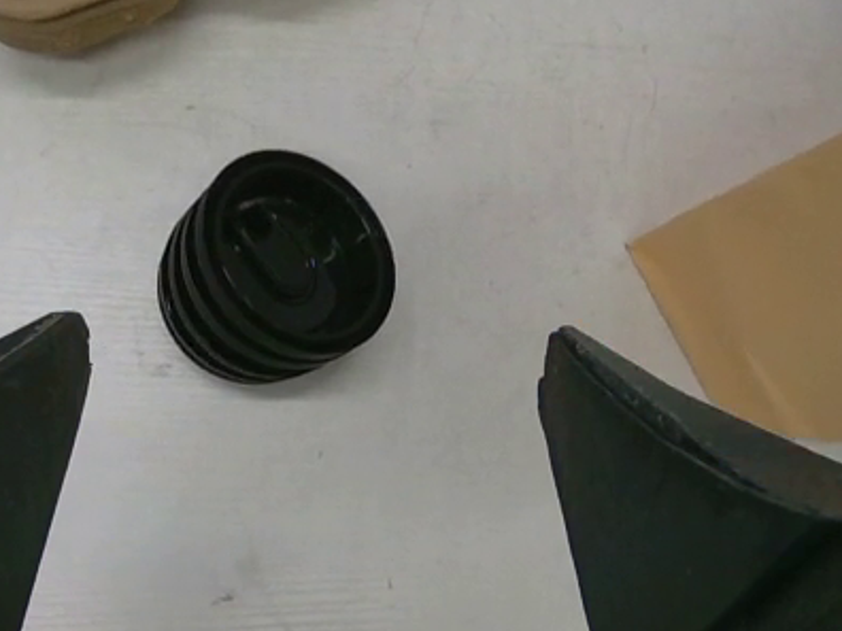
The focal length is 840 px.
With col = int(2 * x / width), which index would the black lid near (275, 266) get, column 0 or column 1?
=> column 0
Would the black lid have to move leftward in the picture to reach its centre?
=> no
